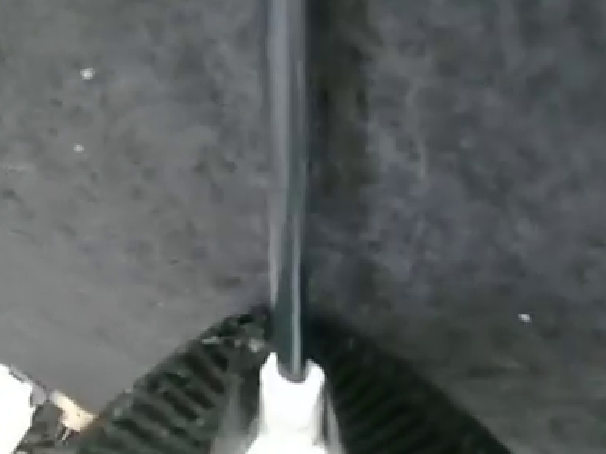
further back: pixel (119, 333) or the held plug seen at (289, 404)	pixel (119, 333)
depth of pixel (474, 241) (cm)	8.9
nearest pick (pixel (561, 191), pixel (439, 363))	pixel (561, 191)
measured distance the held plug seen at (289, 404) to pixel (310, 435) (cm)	1.0
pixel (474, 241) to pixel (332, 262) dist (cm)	2.3
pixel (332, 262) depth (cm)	10.4
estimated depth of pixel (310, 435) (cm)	12.0
